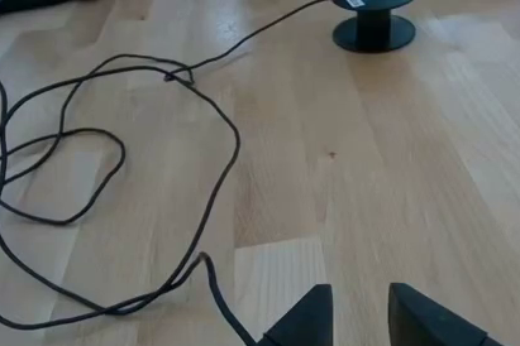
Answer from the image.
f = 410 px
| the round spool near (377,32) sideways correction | Right by 3 centimeters |
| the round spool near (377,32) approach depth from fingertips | 26 centimeters |
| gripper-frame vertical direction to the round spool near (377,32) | Up |
